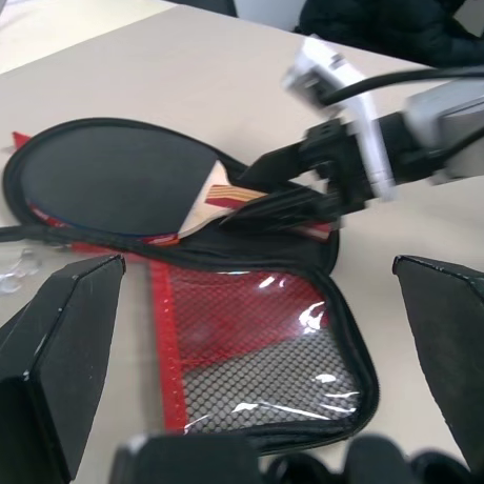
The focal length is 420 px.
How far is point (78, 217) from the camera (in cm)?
29.7
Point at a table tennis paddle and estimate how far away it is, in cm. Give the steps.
Pixel: (144, 181)
Endpoints: (14, 156), (246, 203)
Size in the image = √((246 - 14)² + (203 - 156)²) = 237 px
True size ≈ 19.3 cm
Distance = focal length · true size / size in the image = 420 · 19.3 / 237 = 34.2 cm
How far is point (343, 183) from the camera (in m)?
0.264
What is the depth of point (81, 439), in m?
0.073
